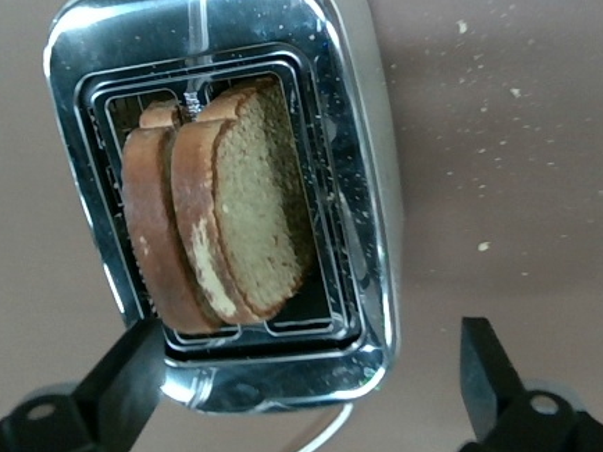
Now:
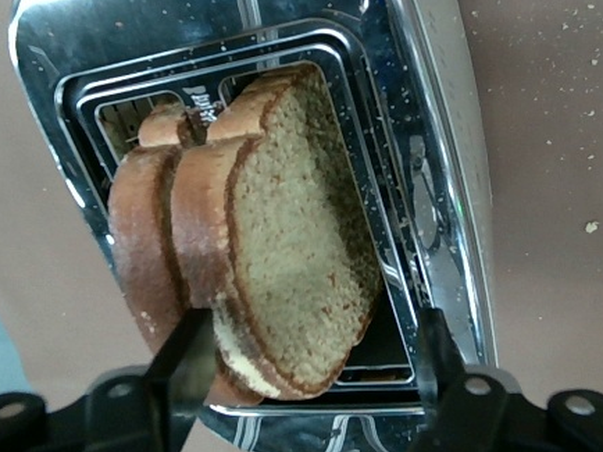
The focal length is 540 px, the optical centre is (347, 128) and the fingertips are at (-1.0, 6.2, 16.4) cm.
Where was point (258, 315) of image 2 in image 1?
[226, 242]
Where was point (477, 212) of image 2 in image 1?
[385, 198]
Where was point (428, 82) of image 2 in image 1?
[352, 90]
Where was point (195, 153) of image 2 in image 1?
[189, 126]
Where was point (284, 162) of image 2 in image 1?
[248, 142]
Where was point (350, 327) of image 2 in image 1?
[287, 281]
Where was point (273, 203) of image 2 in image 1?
[240, 168]
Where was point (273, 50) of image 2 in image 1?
[246, 64]
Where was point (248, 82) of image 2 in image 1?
[223, 89]
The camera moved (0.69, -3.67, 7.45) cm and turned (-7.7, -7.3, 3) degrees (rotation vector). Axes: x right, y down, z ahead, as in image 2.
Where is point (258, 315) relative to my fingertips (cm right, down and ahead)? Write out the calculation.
Match in image 1: (226, 242)
Lens distortion: small
Corrected for the turn = (226, 242) rotated by (7.7, 7.3, -3) degrees = (302, 170)
Disparity in y = 170 - 315 = -145 px
Pixels from centre = 170 - 128 = 42 px
Depth = (focal length * move down - pixels from centre * move ahead) / disparity = (540 * (-3.67) - 42 * 7.45) / (-145) = (-1981.8 - 312.9) / (-145) = -2294.7 / (-145) = 15.8 cm
Right of the camera = (x - centre x) * depth / focal length = (258 - 347) * 15.8 / 540 = -2.6 cm
Down from the camera = (y - centre y) * depth / focal length = (315 - 128) * 15.8 / 540 = 5.5 cm
Offset = (right, down, depth) - fingertips = (-2.6, 5.5, 15.8) - (-1.0, 6.2, 16.4) = (-1.6, -0.7, -0.6) cm
Would the fingertips close on that exact spot? yes
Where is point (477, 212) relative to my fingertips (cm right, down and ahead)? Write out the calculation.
Match in image 1: (385, 198)
Lens distortion: small
Corrected for the turn = (385, 198) rotated by (7.7, 7.3, -3) degrees = (456, 122)
Disparity in y = 122 - 212 = -90 px
Pixels from centre = 122 - 128 = -6 px
Depth = (focal length * move down - pixels from centre * move ahead) / disparity = (540 * (-3.67) - (-6) * 7.45) / (-90) = (-1981.8 - (-44.7)) / (-90) = -1937.1 / (-90) = 21.5 cm
Right of the camera = (x - centre x) * depth / focal length = (477 - 347) * 21.5 / 540 = 5.2 cm
Down from the camera = (y - centre y) * depth / focal length = (212 - 128) * 21.5 / 540 = 3.3 cm
Offset = (right, down, depth) - fingertips = (5.2, 3.3, 21.5) - (-1.0, 6.2, 16.4) = (6.2, -2.9, 5.1) cm
Would the fingertips close on that exact spot? no
